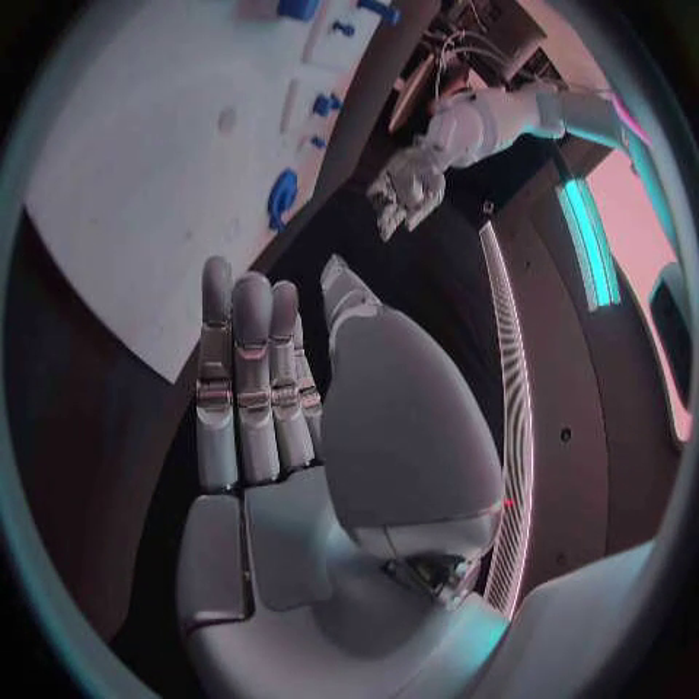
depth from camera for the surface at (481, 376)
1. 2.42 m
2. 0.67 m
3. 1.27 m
3
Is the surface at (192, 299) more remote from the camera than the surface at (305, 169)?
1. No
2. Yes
1
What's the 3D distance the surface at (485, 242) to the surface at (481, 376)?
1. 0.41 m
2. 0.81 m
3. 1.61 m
3
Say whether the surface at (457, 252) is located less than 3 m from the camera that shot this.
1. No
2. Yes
2
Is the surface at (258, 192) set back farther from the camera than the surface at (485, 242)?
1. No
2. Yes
1
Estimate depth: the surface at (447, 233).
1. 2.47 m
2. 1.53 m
2
